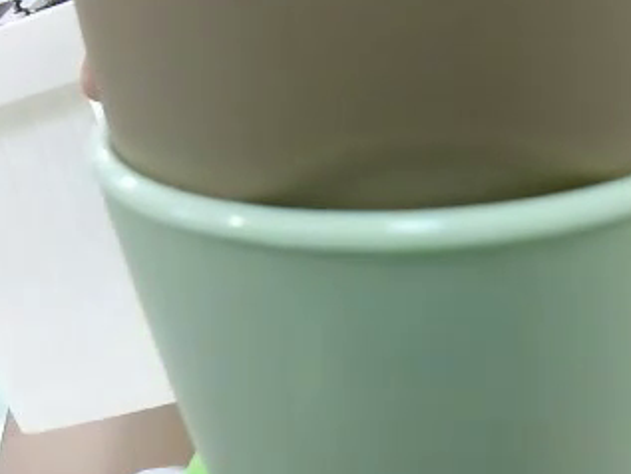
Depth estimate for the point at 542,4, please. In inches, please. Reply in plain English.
In camera coordinates, the point at 542,4 has a depth of 2.1 inches.
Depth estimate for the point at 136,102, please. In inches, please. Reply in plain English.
In camera coordinates, the point at 136,102 has a depth of 2.6 inches.
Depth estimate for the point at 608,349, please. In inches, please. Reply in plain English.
In camera coordinates, the point at 608,349 has a depth of 2.7 inches.
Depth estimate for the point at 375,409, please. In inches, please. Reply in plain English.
In camera coordinates, the point at 375,409 has a depth of 2.8 inches.
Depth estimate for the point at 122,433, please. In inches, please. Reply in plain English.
In camera coordinates, the point at 122,433 has a depth of 18.7 inches.
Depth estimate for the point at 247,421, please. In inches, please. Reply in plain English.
In camera coordinates, the point at 247,421 has a depth of 3.1 inches.
